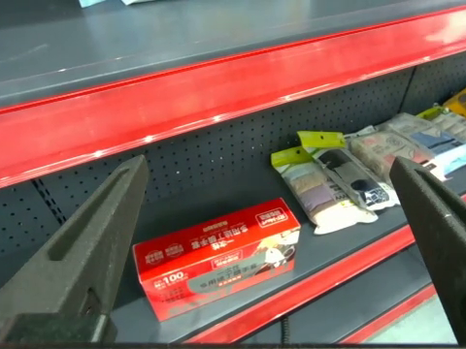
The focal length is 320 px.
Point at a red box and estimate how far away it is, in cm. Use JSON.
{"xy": [210, 260], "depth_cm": 44.1}
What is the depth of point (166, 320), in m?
0.496
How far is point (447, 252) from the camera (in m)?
0.089
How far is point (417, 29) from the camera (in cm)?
27.2
